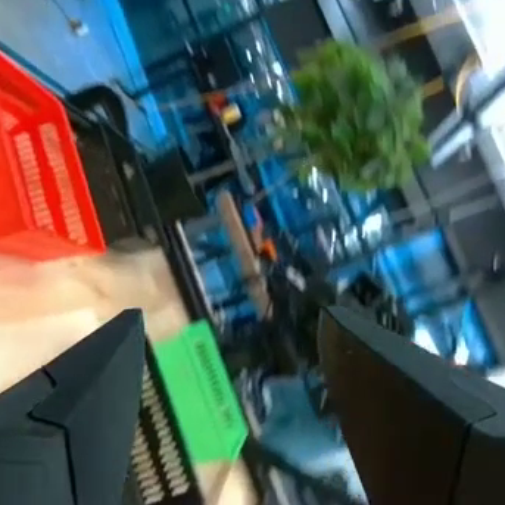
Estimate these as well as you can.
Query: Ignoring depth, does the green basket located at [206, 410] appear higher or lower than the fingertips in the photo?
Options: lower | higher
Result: lower
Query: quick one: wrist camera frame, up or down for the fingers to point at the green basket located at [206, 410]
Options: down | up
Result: down
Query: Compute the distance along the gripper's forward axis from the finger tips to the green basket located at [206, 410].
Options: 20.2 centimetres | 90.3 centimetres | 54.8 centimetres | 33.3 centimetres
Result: 33.3 centimetres
